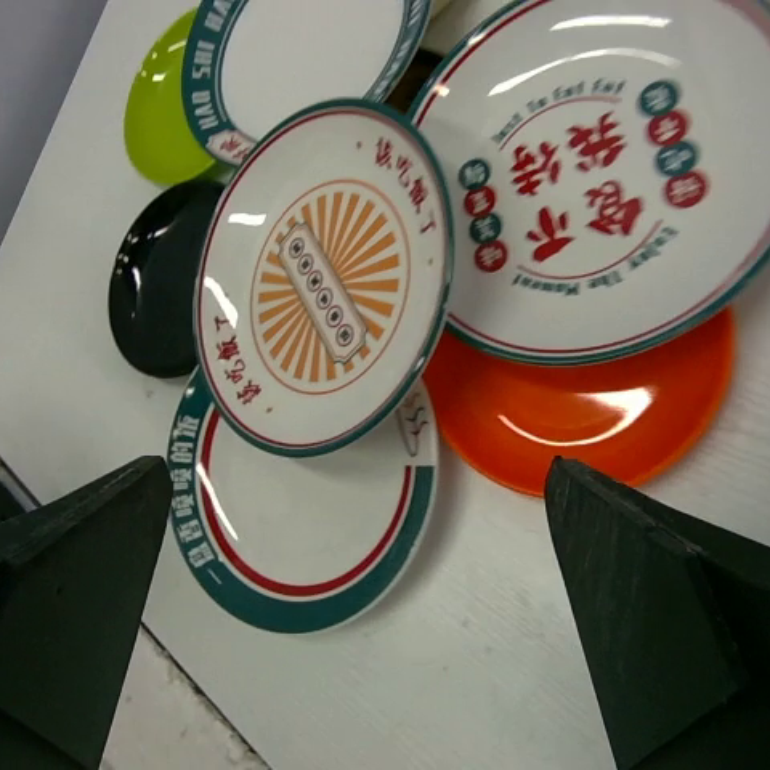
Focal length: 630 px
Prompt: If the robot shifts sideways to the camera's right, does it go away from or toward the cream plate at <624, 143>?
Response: Toward

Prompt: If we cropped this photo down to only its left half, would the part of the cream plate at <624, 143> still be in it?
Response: No

